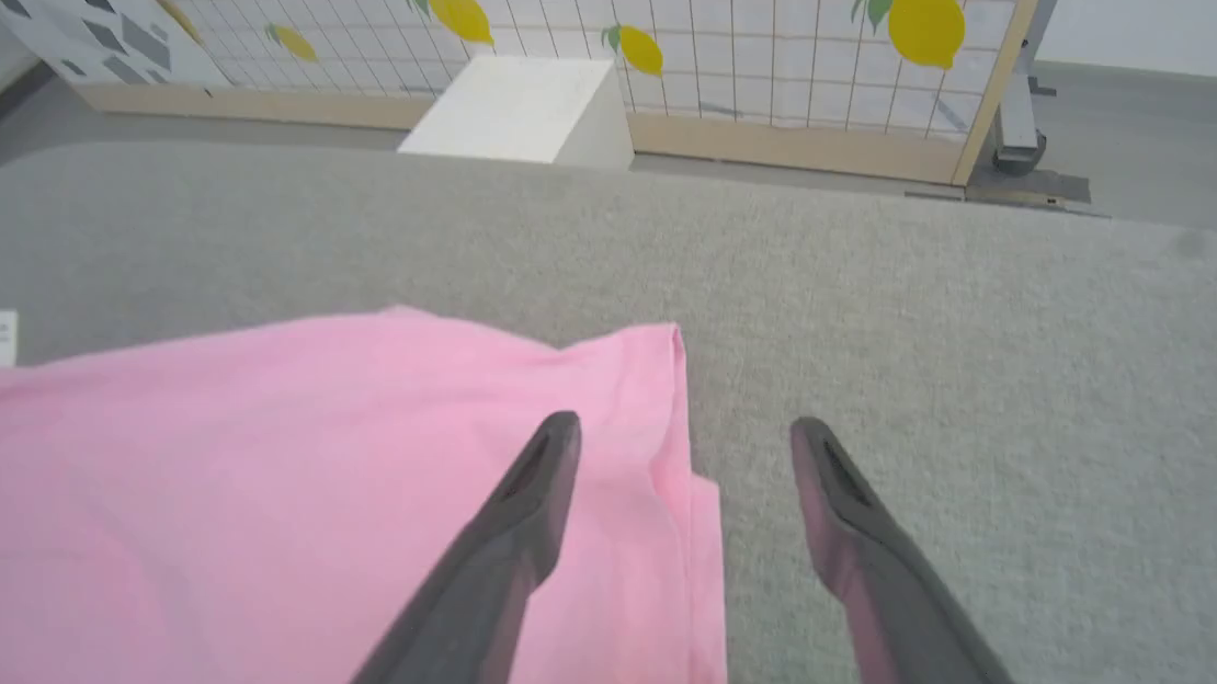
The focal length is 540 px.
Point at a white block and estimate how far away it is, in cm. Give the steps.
Position in the image: (523, 109)
Edge pixels: (436, 100), (625, 115)
Span in the image = √((625 − 436)² + (115 − 100)²) = 190 px
True span ≈ 25.1 cm
Distance = focal length × true span / span in the image = 540 × 25.1 / 190 = 71.3 cm
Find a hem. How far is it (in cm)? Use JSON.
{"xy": [681, 425], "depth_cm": 17.1}
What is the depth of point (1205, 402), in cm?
16.6
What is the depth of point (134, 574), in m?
0.15
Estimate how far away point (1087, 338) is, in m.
0.18
